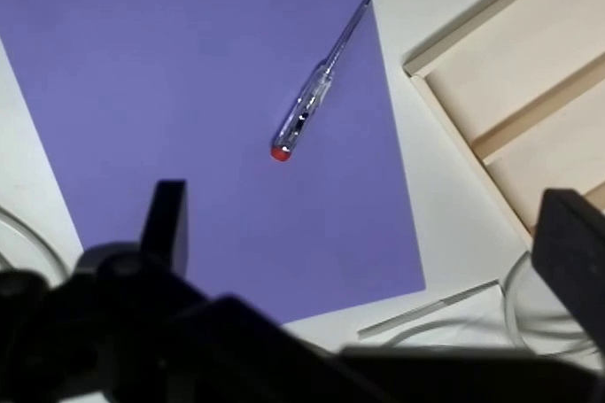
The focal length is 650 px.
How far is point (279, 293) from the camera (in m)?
0.535
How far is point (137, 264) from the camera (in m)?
0.115
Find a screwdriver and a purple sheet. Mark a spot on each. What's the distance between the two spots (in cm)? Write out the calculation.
Screwdriver: at (316, 85), depth ≈ 47.1 cm
Purple sheet: at (171, 26), depth ≈ 45.8 cm
Difference across the image ≈ 11.2 cm
Depth difference = 47.1 - 45.8 = 1.3 cm
Distance = √(difference across the image² + depth difference²) = √(11.2² + 1.3²) = 11.3 cm
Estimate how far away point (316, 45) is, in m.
0.465
